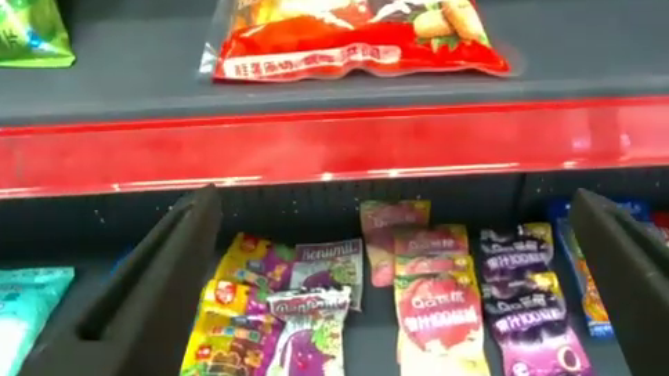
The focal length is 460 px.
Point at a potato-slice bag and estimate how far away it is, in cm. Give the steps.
Location: (351, 24)
Opposite edges: (230, 24), (483, 24)
Apparent span = 483 - 230 = 253 px
Real span: about 15.3 cm
Depth = focal length * real span / apparent span = 460 * 15.3 / 253 = 27.8 cm
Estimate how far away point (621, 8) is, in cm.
34.0
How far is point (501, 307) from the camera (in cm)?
62.3
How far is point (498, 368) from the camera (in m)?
0.576
